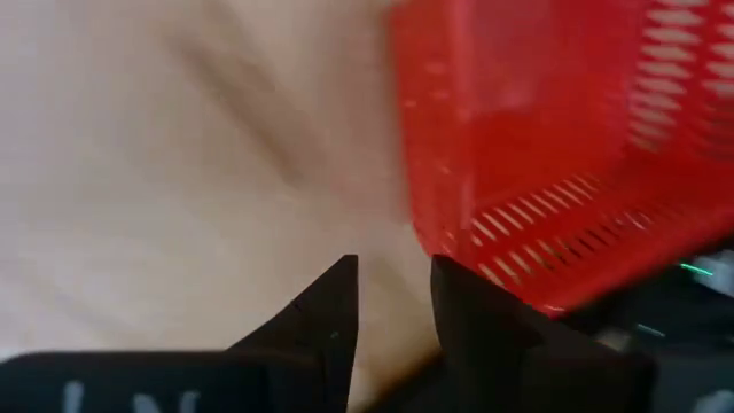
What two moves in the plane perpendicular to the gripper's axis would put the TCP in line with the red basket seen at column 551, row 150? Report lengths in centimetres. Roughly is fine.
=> 7 cm to the right / 2 cm up.
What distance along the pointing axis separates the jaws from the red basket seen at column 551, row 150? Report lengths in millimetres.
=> 64 mm.
